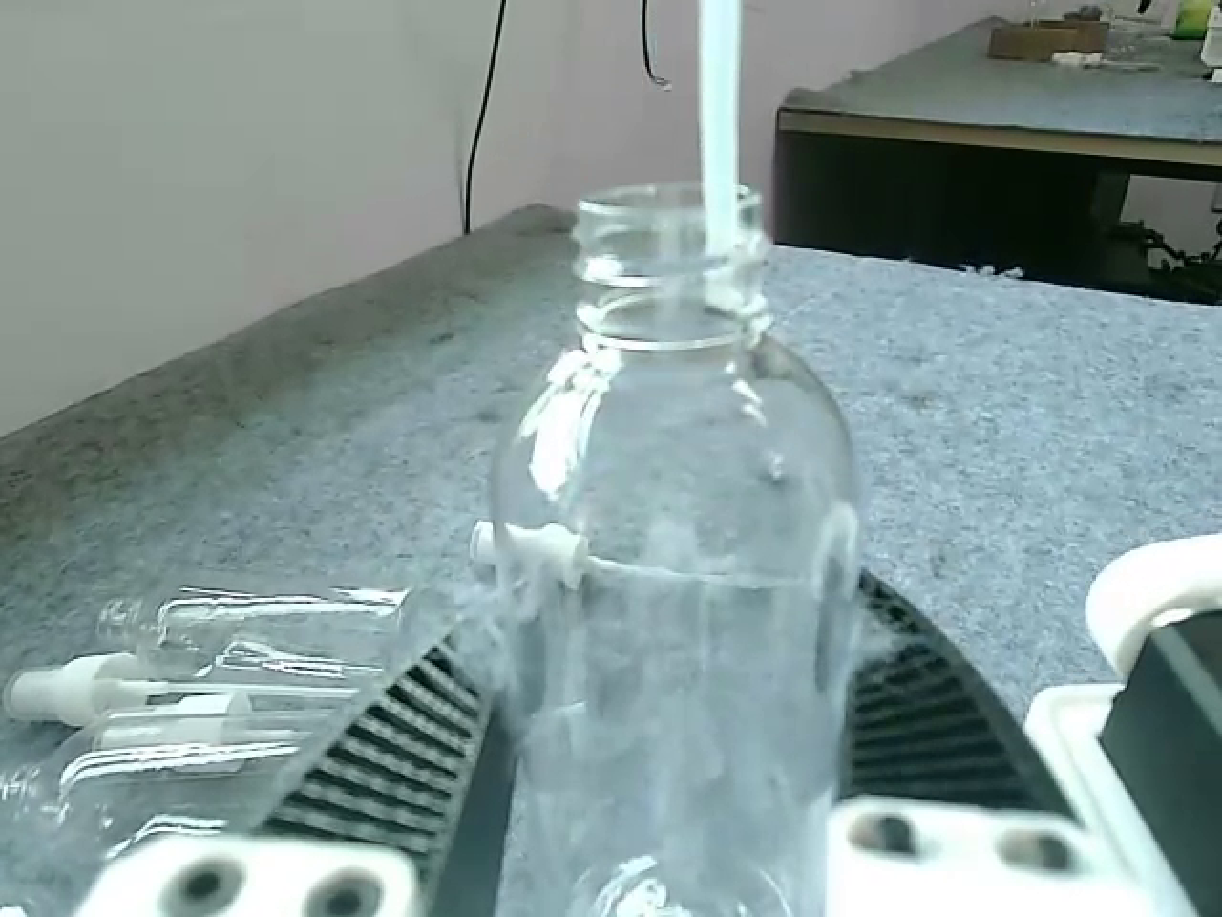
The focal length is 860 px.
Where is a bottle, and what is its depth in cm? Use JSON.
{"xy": [287, 631], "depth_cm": 31.2}
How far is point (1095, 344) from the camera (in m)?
0.475
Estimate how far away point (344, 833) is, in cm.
8.3
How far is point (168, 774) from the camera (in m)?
0.262
